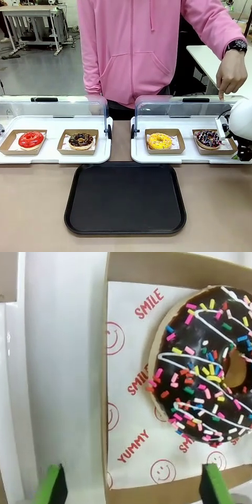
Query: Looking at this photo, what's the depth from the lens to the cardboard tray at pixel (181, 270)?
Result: 0.126 m.
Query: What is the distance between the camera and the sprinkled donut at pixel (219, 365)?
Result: Depth: 0.132 m.
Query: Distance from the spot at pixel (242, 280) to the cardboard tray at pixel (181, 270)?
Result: Close to 0.041 m.
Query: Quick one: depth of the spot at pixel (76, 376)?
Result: Around 0.138 m.
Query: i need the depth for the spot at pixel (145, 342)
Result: It's about 0.145 m away.
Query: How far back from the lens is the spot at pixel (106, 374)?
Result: Estimated at 0.133 m.
